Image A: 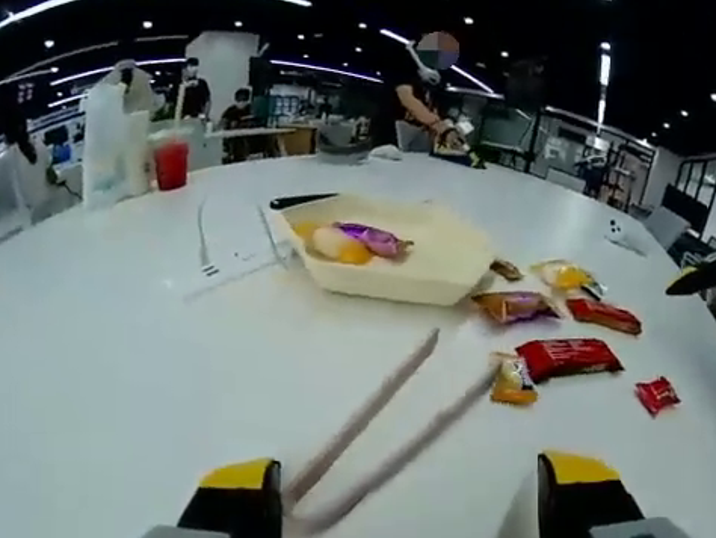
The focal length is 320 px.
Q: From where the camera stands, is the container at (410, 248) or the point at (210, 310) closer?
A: the point at (210, 310)
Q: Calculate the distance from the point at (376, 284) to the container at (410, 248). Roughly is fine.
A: approx. 11 cm
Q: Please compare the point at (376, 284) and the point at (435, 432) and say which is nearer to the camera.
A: the point at (435, 432)
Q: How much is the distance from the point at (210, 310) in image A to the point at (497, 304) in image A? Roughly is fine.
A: approx. 22 cm
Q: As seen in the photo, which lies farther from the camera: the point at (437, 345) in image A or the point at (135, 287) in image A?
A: the point at (135, 287) in image A
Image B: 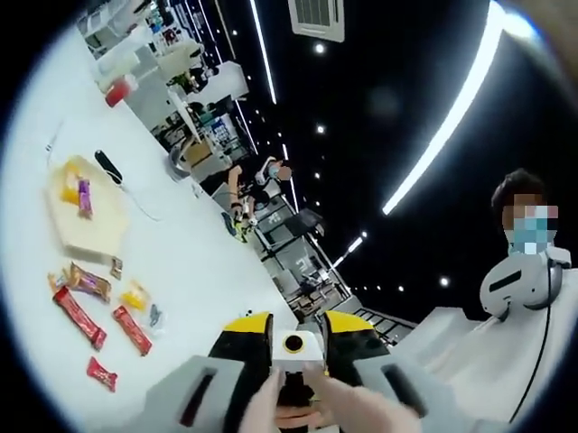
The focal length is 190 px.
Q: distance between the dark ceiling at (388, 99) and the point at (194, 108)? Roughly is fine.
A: approx. 354 cm
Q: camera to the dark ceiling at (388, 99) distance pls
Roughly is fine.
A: approx. 181 cm
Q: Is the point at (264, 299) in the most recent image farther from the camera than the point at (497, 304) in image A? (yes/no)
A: yes
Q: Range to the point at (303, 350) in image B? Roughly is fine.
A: approx. 20 cm
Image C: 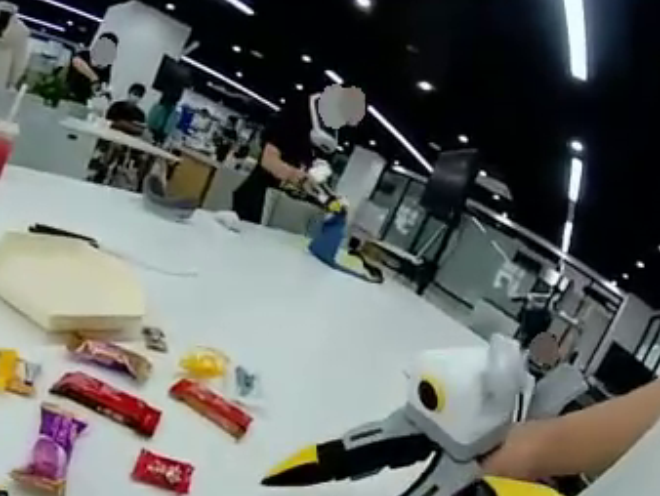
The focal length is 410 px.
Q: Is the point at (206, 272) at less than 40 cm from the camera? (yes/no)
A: no
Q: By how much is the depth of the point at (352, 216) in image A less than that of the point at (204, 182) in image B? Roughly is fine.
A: 112 cm
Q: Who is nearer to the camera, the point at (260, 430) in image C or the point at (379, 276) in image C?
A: the point at (260, 430) in image C
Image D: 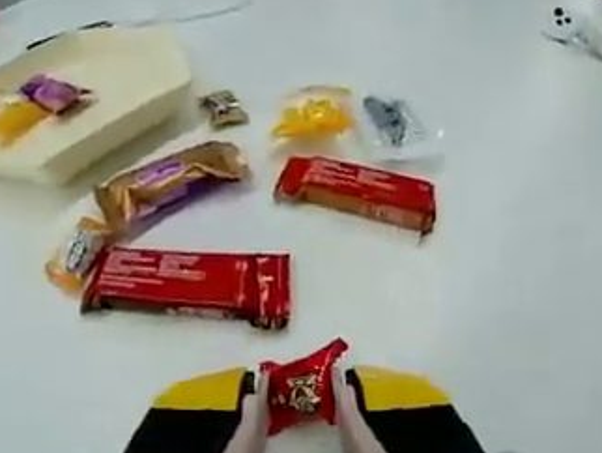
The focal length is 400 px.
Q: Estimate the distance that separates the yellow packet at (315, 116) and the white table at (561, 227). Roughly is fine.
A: approx. 17 cm
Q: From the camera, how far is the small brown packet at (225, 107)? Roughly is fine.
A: approx. 26 cm
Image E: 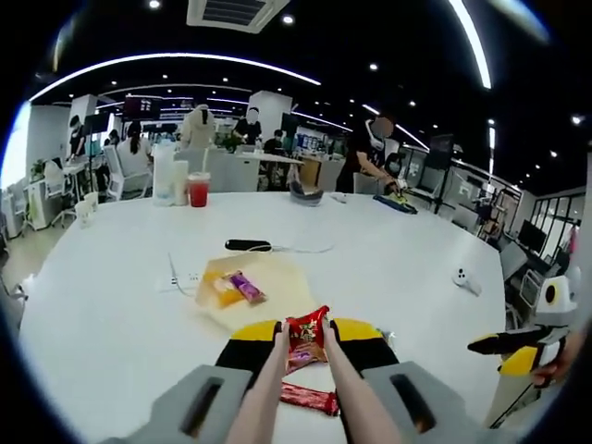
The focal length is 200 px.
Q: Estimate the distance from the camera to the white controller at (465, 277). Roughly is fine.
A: approx. 46 cm
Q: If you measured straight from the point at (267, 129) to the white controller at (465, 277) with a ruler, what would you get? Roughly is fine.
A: approx. 556 cm
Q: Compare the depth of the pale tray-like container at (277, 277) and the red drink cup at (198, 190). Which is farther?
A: the red drink cup
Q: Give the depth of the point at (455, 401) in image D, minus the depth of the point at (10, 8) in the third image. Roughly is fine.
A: -137 cm
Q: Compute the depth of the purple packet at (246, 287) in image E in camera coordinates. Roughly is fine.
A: approx. 33 cm
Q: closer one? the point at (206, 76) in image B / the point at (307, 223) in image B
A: the point at (307, 223) in image B
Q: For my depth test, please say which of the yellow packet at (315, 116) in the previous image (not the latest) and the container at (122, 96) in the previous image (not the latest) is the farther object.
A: the container
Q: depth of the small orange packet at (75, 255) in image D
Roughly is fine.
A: approx. 17 cm
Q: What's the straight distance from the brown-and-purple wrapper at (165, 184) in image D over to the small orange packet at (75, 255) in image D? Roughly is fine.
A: approx. 6 cm
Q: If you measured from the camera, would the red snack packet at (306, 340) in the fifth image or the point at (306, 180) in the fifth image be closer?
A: the red snack packet at (306, 340) in the fifth image
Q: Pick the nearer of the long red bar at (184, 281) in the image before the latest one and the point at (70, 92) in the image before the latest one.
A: the long red bar at (184, 281) in the image before the latest one
